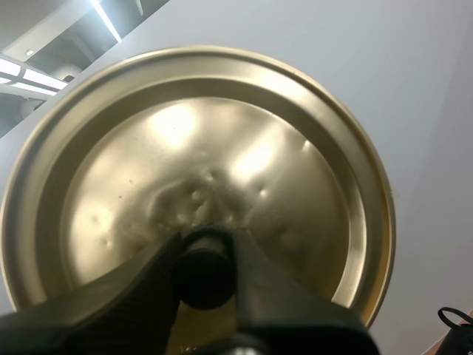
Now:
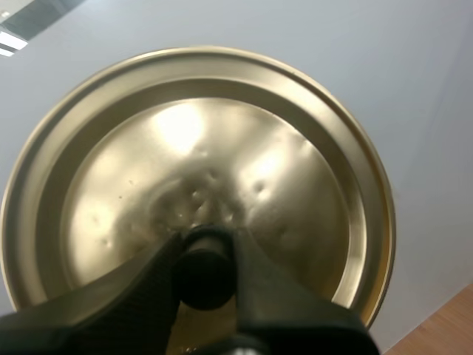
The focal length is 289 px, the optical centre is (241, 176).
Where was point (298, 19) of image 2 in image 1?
[299, 46]
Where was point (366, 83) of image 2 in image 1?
[368, 100]
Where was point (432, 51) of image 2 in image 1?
[430, 65]
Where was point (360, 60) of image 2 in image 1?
[361, 78]
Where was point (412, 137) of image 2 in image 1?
[417, 148]
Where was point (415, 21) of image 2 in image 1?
[411, 39]
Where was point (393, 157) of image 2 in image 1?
[401, 168]
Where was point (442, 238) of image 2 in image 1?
[458, 245]
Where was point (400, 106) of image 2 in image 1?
[403, 118]
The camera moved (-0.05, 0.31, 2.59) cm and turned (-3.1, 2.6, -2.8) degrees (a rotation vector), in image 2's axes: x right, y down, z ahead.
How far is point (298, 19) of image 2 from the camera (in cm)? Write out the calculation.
In image 1: (299, 46)
Lens distortion: small
Without the rotation = (299, 46) rotated by (3.1, -2.6, 2.8) degrees = (294, 31)
Parallax in y = 31 - 19 = 12 px
Pixels from centre = 31 - 176 = -145 px
Depth = (focal length × move down - pixels from centre × move ahead) / parallax = (289 × 0.31 - (-145) × 2.59) / 12 = (89.59 - (-375.55)) / 12 = 465.14 / 12 = 38.8 cm
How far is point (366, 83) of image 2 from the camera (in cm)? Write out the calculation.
In image 1: (368, 100)
Lens distortion: small
Without the rotation = (368, 100) rotated by (3.1, -2.6, 2.8) degrees = (358, 91)
Parallax in x = 358 - 366 = -8 px, too small to triangulate
Depth ≈ 42.7 cm
